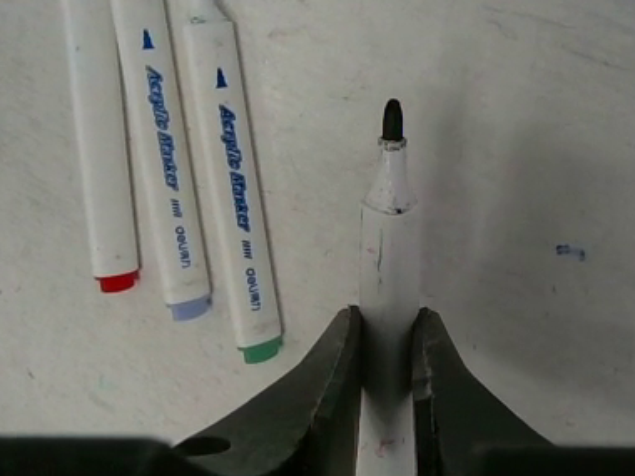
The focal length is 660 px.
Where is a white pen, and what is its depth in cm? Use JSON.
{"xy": [156, 117], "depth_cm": 17.3}
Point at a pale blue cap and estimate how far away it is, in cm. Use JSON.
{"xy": [193, 309], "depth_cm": 19.3}
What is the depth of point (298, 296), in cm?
18.5
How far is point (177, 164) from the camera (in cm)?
17.9
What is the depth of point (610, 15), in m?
0.129
